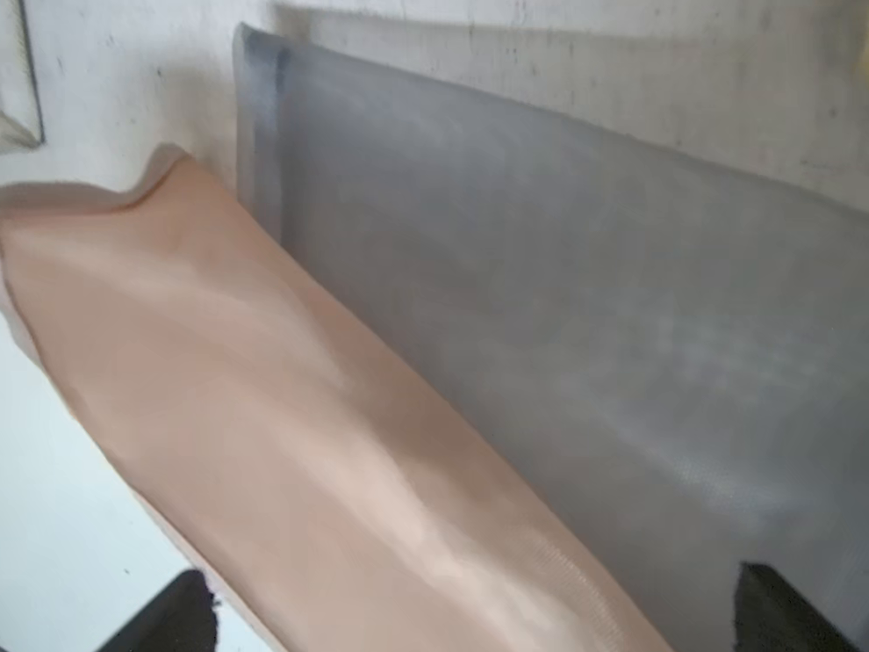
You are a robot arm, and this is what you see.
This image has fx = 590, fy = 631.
The left/right gap between the gripper fingers and the grey pouch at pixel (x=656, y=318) measures 3.8cm to the right.
Along the tool axis, the grey pouch sits beyond the tool tip by 4.0cm.
